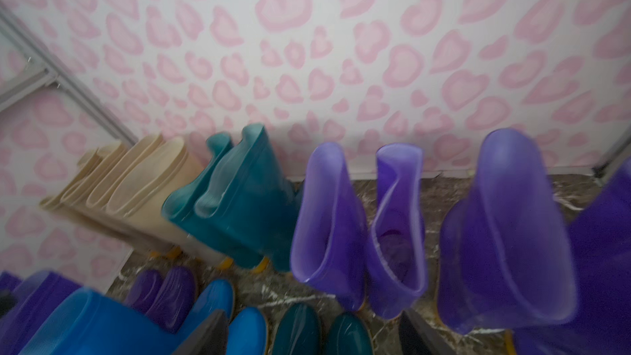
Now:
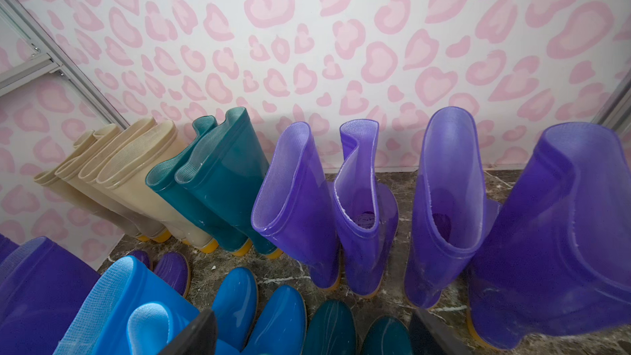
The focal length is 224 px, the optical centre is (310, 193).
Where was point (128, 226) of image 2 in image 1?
[138, 244]
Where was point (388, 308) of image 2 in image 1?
[420, 329]
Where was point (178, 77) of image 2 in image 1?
[183, 85]
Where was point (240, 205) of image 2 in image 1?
[262, 229]
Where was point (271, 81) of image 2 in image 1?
[284, 87]
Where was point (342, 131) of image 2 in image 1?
[380, 156]
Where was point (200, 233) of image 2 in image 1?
[215, 253]
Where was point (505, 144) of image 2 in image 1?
hidden
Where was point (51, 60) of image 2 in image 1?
[46, 71]
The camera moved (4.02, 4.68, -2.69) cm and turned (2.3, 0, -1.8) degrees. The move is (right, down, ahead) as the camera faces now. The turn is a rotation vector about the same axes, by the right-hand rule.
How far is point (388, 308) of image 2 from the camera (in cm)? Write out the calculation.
In image 1: (420, 329)
Lens distortion: small, but non-square pixels can throw off triangulation
Depth by eye ≈ 40.2 cm
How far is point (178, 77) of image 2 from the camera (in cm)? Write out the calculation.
In image 1: (183, 85)
Lens distortion: small, but non-square pixels can throw off triangulation
Depth by eye ≈ 56.8 cm
